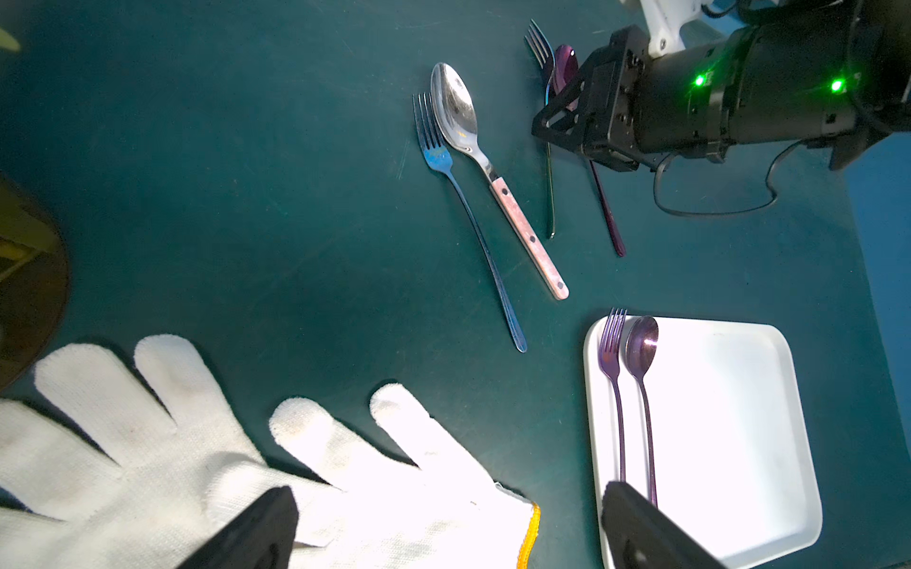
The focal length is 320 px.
- Should a planner that only sees the left half of the picture be able to grasp the white tray at column 735, row 477?
- No
- To push the white tray at column 735, row 477 off the nearer of the photo's left and right edges, which side of it do I poke, right or left?
- Left
